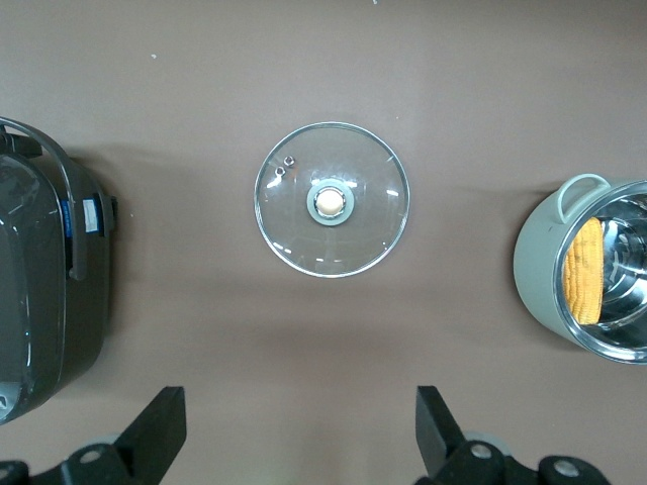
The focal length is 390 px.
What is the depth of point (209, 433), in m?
0.666
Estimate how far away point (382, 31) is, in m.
0.578
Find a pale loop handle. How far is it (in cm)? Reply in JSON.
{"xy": [601, 186], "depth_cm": 49.0}
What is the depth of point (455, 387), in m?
0.648
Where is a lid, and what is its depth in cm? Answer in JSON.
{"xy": [331, 196], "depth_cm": 57.3}
